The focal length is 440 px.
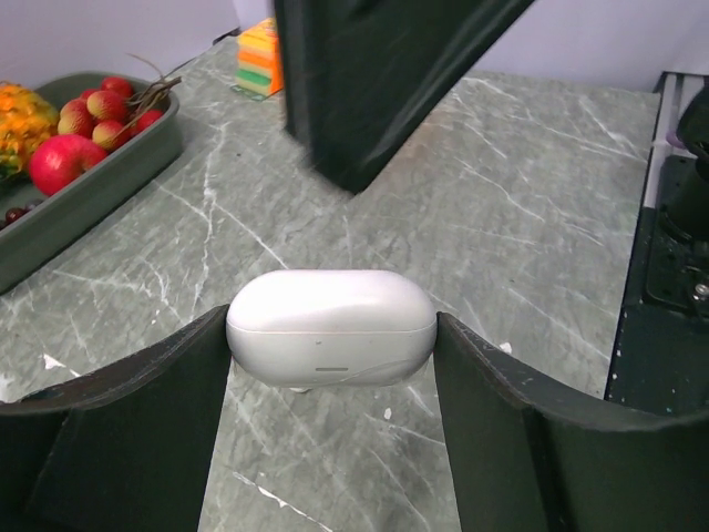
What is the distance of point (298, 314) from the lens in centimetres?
12.8

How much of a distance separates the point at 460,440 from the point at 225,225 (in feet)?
1.300

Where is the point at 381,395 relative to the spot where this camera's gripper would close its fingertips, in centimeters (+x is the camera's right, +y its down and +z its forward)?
(2.7, 7.7, 17.5)

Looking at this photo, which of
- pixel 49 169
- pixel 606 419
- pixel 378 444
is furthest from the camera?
pixel 49 169

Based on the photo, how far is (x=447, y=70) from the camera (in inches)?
3.32

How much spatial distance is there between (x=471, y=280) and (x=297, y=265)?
16.1cm

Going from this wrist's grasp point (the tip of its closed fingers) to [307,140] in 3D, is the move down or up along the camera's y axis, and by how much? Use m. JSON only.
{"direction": "up", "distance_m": 0.044}

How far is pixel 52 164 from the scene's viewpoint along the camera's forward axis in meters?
0.455

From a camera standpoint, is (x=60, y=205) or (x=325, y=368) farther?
(x=60, y=205)

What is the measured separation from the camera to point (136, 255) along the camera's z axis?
44.9cm

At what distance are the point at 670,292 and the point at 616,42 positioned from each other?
38.8 cm

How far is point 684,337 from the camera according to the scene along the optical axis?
1.062 ft

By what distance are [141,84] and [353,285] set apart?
569 millimetres

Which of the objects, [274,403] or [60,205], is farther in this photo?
[60,205]

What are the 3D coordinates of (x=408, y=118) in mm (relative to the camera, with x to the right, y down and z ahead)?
(11, -30, 88)

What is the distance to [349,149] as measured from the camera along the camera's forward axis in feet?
0.292

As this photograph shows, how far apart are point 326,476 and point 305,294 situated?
20.8 centimetres

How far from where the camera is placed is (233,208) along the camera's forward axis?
18.86 inches

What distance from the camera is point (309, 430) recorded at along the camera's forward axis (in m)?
0.313

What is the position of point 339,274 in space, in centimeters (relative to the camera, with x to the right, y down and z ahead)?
(-0.4, 0.2, 13.9)

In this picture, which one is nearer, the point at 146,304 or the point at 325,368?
the point at 325,368

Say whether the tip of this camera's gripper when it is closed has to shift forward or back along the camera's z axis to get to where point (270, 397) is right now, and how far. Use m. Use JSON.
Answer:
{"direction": "forward", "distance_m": 0.183}

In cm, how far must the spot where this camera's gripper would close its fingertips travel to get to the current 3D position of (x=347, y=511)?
18.8

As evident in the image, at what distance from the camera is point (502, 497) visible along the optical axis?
0.276 feet

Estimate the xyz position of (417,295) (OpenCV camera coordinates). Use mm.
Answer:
(20, 8, 134)

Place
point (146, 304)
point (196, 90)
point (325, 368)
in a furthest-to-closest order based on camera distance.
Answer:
point (196, 90)
point (146, 304)
point (325, 368)

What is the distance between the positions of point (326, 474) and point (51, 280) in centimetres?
34.8
